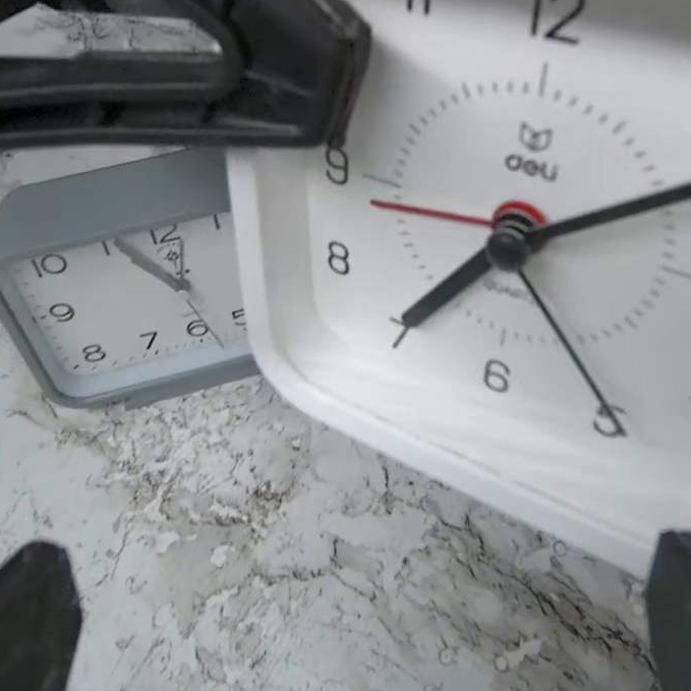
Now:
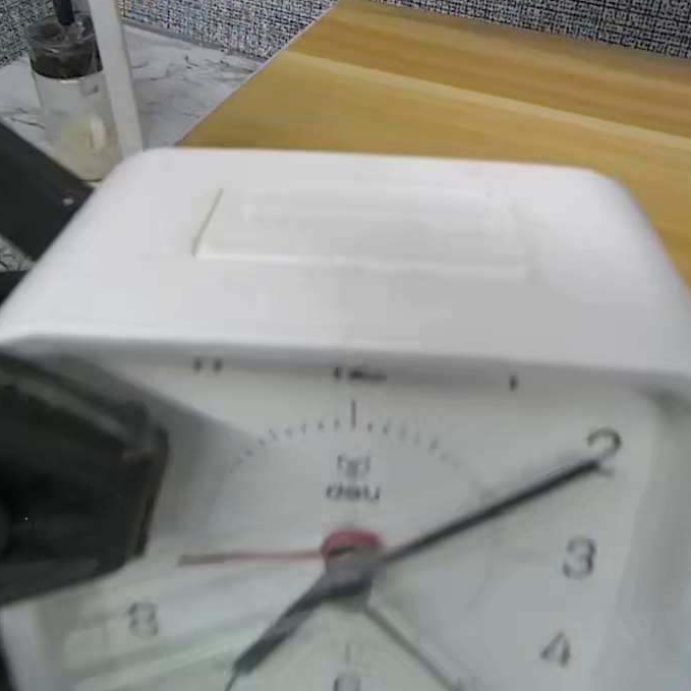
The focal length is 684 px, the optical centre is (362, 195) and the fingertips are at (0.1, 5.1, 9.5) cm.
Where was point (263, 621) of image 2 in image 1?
[433, 279]
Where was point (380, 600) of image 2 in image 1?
[540, 282]
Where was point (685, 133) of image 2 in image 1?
out of view
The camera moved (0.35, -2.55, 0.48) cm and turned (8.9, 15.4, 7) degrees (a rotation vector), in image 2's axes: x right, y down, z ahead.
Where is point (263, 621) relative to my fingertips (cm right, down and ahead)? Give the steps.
Same point in image 1: (433, 279)
Lens distortion: small, but non-square pixels can throw off triangulation
Estimated depth: about 8.6 cm
Right of the camera: about -1.2 cm
Down from the camera: about 5.0 cm
Offset = (right, down, depth) - fingertips = (-1.2, 5.0, 8.6) - (0.1, 5.1, 9.5) = (-1.3, -0.1, -0.9) cm
Between the fingers? yes
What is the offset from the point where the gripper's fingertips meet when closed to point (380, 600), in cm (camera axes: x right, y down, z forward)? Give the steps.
Same point in image 1: (540, 282)
Lens distortion: small, but non-square pixels can throw off triangulation
Estimated depth: about 8.3 cm
Right of the camera: about 0.2 cm
Down from the camera: about 4.6 cm
Offset = (right, down, depth) - fingertips = (0.2, 4.6, 8.3) - (0.1, 5.1, 9.5) = (0.1, -0.5, -1.2) cm
Between the fingers? yes
